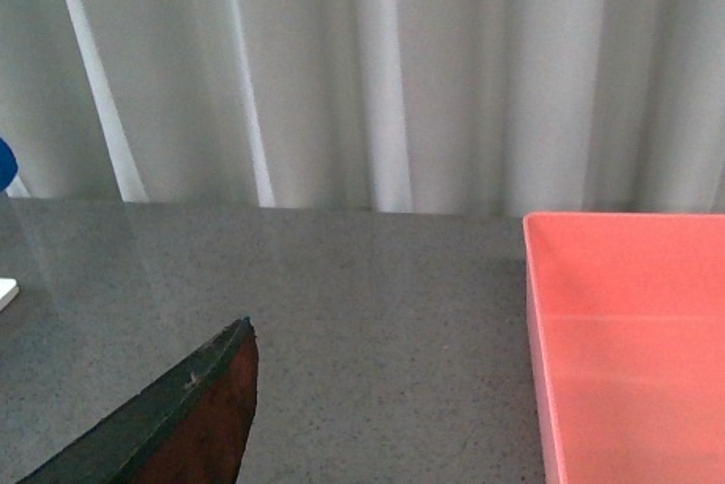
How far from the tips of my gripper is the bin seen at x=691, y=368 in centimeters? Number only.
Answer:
44.7
